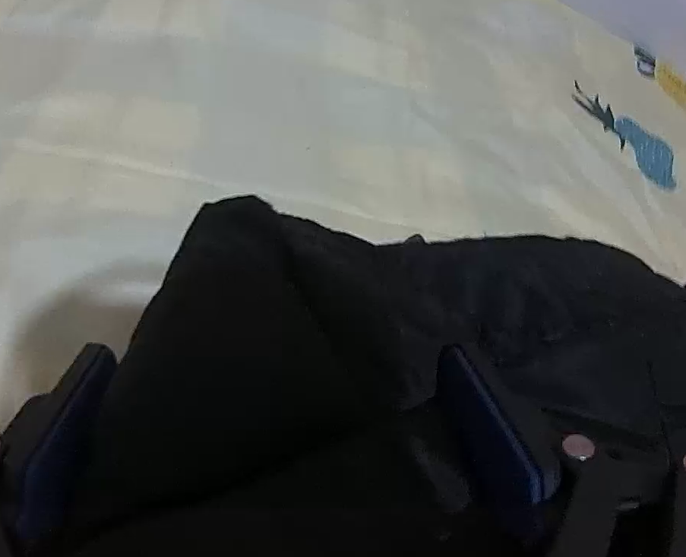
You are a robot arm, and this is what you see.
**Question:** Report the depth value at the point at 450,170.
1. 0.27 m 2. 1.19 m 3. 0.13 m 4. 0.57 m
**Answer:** 1

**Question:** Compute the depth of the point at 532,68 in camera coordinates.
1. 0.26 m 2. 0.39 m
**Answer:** 2

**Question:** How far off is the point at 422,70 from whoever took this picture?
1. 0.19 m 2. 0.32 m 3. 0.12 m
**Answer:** 2

